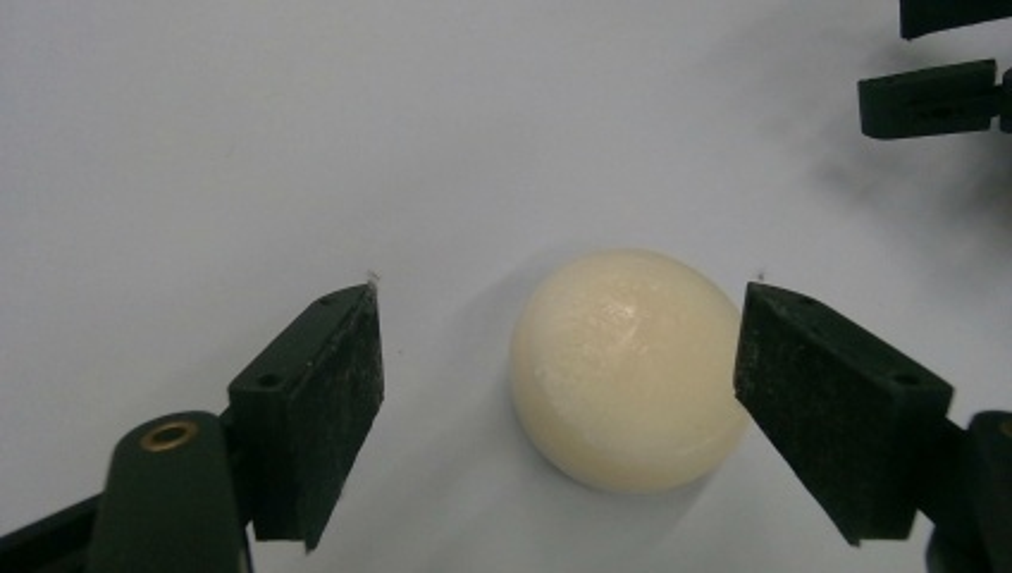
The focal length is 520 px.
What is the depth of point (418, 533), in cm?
13.8
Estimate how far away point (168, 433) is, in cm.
6.5
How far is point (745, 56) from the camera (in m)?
0.260
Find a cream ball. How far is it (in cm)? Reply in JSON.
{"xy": [631, 414], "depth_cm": 12.4}
